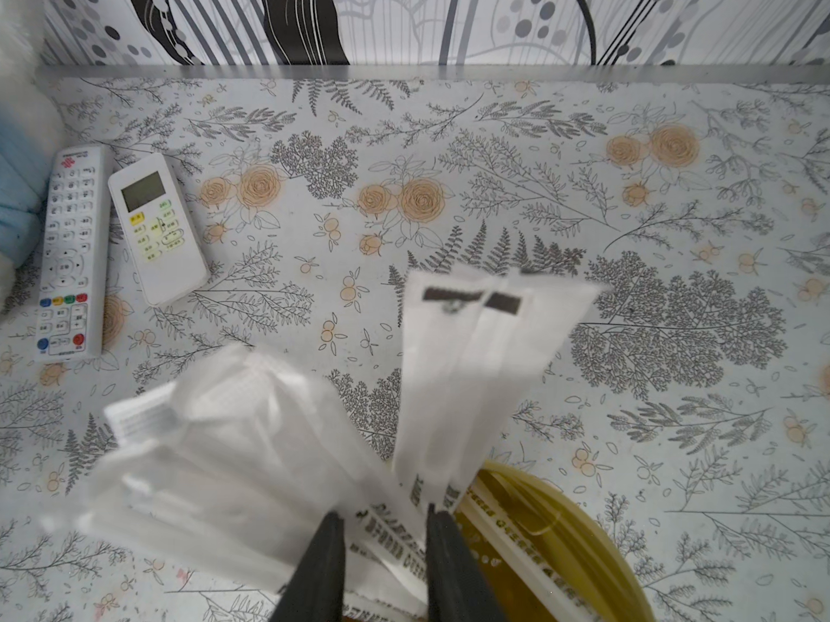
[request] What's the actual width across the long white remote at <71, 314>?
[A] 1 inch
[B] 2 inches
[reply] [B] 2 inches
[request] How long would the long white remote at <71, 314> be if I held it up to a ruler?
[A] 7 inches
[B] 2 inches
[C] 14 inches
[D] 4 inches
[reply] [A] 7 inches
